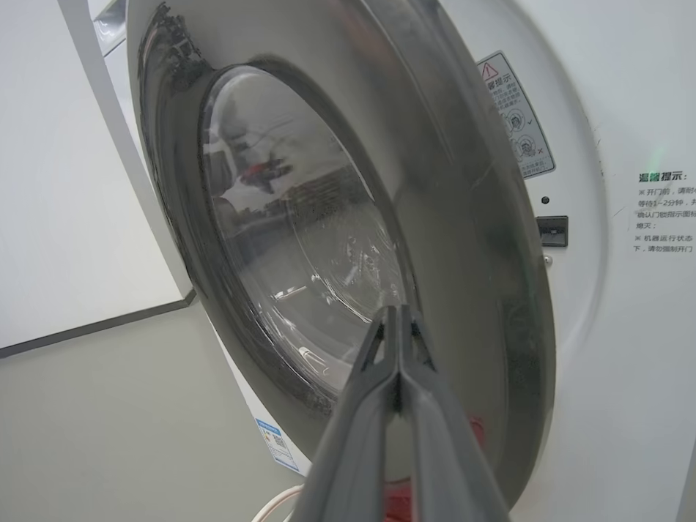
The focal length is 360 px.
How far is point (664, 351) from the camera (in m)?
0.234
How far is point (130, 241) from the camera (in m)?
1.772
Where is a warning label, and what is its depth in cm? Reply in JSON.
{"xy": [515, 116], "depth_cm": 23.9}
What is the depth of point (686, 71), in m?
0.173
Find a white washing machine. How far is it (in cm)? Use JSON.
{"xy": [650, 325], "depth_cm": 23.2}
